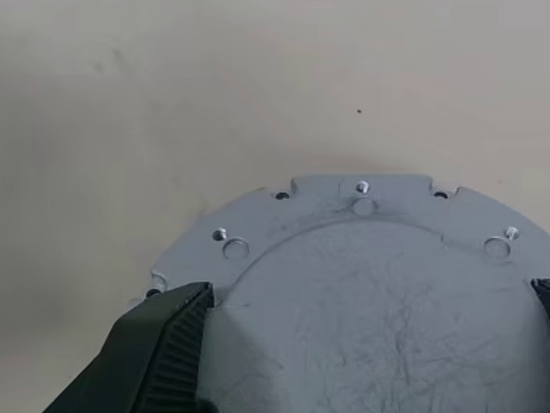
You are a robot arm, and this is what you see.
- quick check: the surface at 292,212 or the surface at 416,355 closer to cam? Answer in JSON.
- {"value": "surface at 416,355"}
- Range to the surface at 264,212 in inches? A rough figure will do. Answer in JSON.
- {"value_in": 4}
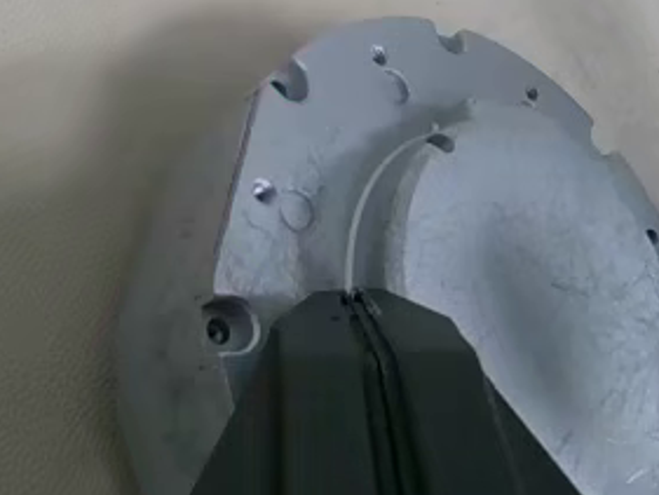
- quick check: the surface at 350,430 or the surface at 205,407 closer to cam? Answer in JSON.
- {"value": "surface at 350,430"}
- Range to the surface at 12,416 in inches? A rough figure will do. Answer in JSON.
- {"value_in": 4}
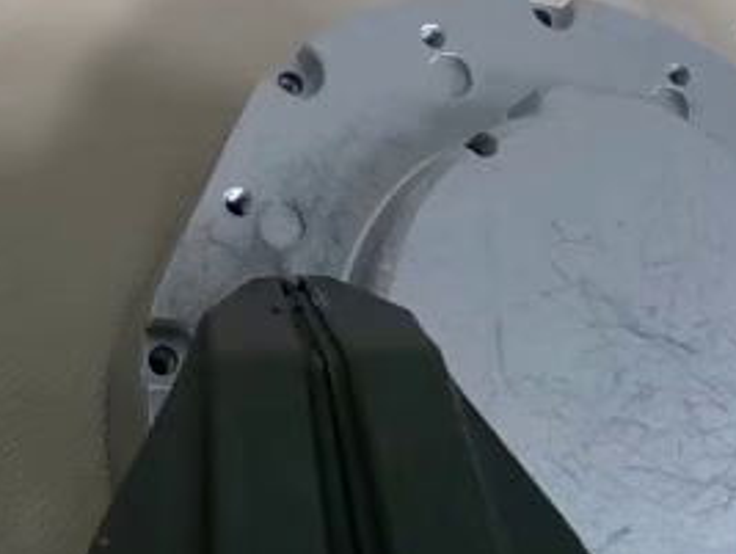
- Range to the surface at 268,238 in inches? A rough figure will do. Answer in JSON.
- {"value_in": 4}
